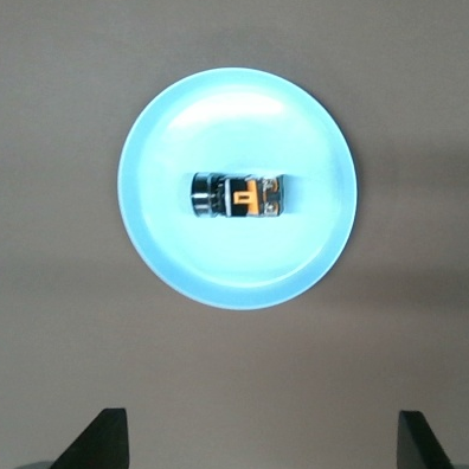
Give me the side offset to the light blue plate near <231, 120>, measured from the fingertips. Give it in cm. Tell me briefly. -> Approximately 3.6 centimeters left.
i need the depth for the light blue plate near <231, 120>
Give it in cm. Tell me briefly. -> Somewhere near 34.8 centimeters.
